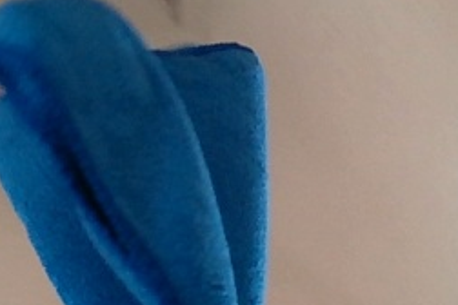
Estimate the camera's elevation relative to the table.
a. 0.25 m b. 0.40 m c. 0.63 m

b

